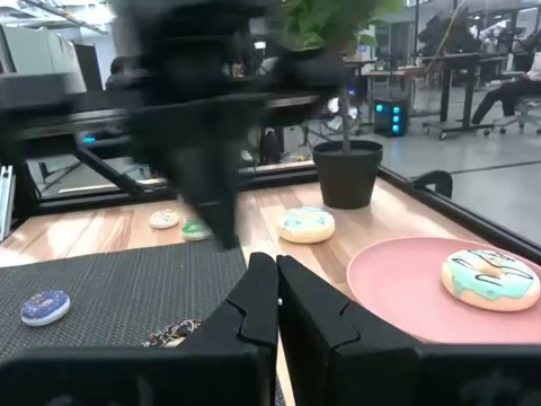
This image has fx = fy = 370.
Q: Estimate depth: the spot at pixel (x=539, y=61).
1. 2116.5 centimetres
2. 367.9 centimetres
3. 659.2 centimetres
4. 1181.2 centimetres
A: 2
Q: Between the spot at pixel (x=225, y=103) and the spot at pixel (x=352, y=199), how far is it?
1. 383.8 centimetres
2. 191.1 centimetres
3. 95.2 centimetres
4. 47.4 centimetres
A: 4
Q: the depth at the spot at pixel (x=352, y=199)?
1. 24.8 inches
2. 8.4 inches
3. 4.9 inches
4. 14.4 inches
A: 1
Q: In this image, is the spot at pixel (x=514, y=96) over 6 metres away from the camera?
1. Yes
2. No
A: 2
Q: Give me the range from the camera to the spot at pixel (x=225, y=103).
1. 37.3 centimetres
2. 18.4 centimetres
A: 2
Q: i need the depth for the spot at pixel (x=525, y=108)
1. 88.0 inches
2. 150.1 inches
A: 2
